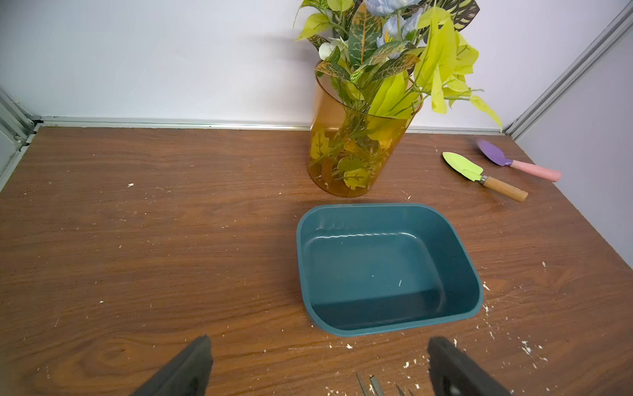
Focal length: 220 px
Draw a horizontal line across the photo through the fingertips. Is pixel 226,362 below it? Yes.
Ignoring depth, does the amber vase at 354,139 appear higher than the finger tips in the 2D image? Yes.
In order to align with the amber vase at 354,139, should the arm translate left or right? From what I can see, right.
